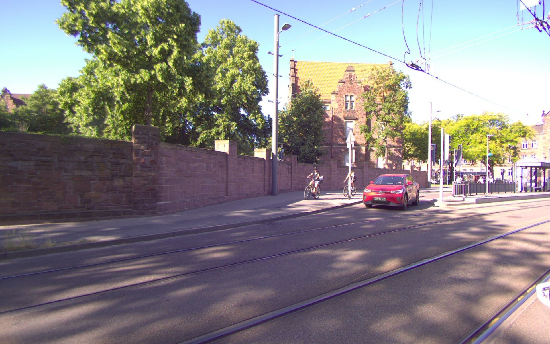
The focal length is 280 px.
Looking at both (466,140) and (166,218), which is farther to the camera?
(466,140)

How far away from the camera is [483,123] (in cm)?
5239

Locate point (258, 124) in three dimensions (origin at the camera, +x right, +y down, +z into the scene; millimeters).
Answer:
(-2189, -5683, 33818)

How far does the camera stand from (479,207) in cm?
1363

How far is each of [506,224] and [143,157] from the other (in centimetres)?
1164

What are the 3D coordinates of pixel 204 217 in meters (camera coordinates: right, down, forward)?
(-2.20, 1.28, 8.57)

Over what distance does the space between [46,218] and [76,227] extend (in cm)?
138

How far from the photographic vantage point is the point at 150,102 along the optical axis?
64.2ft

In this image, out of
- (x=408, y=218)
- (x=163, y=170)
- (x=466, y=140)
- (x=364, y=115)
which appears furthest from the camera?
(x=466, y=140)

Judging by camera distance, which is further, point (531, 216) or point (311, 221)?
point (531, 216)

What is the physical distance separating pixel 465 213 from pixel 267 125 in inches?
1057

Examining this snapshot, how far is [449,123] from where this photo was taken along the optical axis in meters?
54.2

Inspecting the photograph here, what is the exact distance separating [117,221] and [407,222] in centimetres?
882

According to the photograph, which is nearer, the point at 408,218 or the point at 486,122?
the point at 408,218

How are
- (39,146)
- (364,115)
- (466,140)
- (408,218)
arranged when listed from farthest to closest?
1. (466,140)
2. (364,115)
3. (408,218)
4. (39,146)

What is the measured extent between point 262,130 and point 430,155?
26491mm

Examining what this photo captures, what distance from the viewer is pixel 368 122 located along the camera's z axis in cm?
4435

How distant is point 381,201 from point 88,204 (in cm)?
1151

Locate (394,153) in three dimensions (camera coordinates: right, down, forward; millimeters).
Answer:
(18517, -3089, 44498)

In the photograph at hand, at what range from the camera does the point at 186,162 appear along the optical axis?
34.3ft

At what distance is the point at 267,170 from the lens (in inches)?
674

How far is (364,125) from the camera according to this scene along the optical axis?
39572 mm

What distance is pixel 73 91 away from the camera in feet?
51.3
